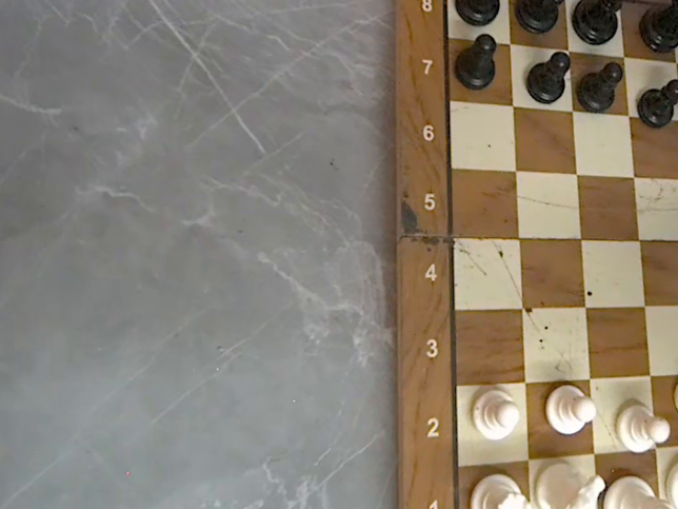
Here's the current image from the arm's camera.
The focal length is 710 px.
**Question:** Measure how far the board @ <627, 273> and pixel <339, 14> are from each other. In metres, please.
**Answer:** roughly 0.152 metres

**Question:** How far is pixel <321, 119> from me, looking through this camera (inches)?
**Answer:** roughly 11.4 inches

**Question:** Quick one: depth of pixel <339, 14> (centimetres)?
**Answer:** roughly 29.7 centimetres

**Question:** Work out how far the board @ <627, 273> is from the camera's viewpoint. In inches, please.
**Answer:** roughly 10.4 inches

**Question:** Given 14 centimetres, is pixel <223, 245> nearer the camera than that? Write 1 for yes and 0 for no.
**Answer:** 0

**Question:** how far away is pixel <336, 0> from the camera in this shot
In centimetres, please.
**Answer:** roughly 29.8 centimetres

